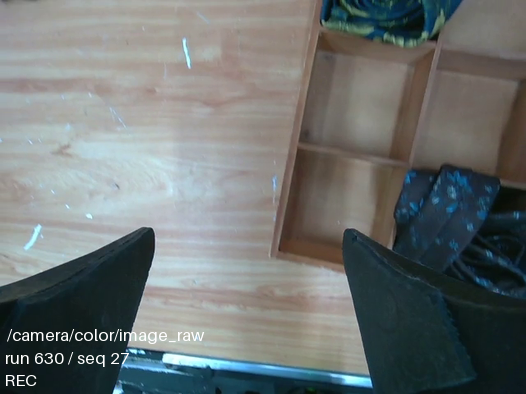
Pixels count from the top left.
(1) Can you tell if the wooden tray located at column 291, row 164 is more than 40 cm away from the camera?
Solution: nope
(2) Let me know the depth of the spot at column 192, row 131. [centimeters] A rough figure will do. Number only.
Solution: 30
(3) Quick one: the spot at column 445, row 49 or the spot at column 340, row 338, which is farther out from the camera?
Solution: spot at column 340, row 338
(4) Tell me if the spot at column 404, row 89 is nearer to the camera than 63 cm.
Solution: yep
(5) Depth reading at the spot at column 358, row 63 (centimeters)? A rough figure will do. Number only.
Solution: 27
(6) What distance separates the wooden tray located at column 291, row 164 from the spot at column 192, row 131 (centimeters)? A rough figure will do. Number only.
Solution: 11
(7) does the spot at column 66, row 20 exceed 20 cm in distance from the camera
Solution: yep
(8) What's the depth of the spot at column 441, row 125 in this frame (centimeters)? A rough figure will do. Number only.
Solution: 26
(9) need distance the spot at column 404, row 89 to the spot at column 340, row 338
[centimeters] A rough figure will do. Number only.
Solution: 23
